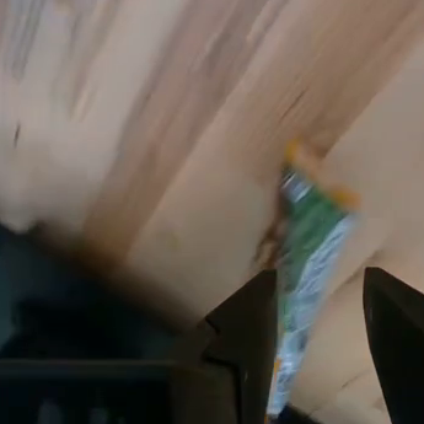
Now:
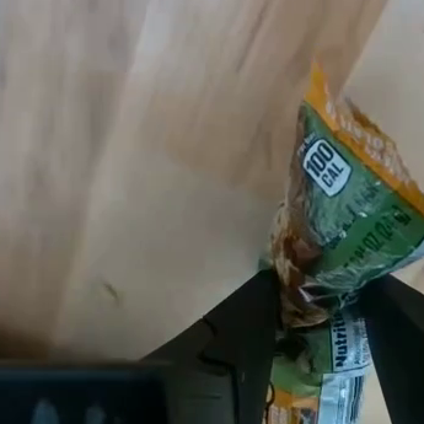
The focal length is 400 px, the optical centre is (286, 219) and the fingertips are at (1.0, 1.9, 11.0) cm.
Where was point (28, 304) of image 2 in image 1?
[114, 236]
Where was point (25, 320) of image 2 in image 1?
[109, 245]
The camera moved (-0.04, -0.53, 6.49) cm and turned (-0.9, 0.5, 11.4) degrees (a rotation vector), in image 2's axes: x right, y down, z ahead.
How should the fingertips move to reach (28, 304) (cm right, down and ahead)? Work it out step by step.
In image 1: (114, 236)
Lens distortion: small
With the camera's turn undone = (114, 236) rotated by (0.9, -0.5, -11.4) degrees = (116, 264)
Disparity in x = 116 - 28 = 88 px
Pixels from centre = 116 - 286 = -170 px
Depth = (focal length × move right - pixels from centre × move ahead) / disparity = (400 × (-0.04) - (-170) × 6.49) / 88 = (-16 - (-1103.3)) / 88 = 1087.3 / 88 = 12.4 cm
Right of the camera = (x - centre x) × depth / focal length = (28 - 286) × 12.4 / 400 = -8.0 cm
Down from the camera = (y - centre y) × depth / focal length = (304 - 219) × 12.4 / 400 = 2.6 cm
Offset = (right, down, depth) - fingertips = (-8.0, 2.6, 12.4) - (1.0, 1.9, 11.0) = (-9.0, 0.7, 1.4) cm
Would the fingertips close on that exact spot? no
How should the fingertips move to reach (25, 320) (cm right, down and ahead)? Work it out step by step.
In image 1: (109, 245)
Lens distortion: small
With the camera's turn undone = (109, 245) rotated by (0.9, -0.5, -11.4) degrees = (113, 274)
Disparity in x = 113 - 25 = 88 px
Pixels from centre = 113 - 286 = -173 px
Depth = (focal length × move right - pixels from centre × move ahead) / disparity = (400 × (-0.04) - (-173) × 6.49) / 88 = (-16 - (-1122.77)) / 88 = 1106.77 / 88 = 12.6 cm
Right of the camera ≈ -8.4 cm
Down from the camera ≈ 3.2 cm
Offset = (right, down, depth) - fingertips = (-8.4, 3.2, 12.6) - (1.0, 1.9, 11.0) = (-9.4, 1.3, 1.6) cm
Would the fingertips close on that exact spot? no
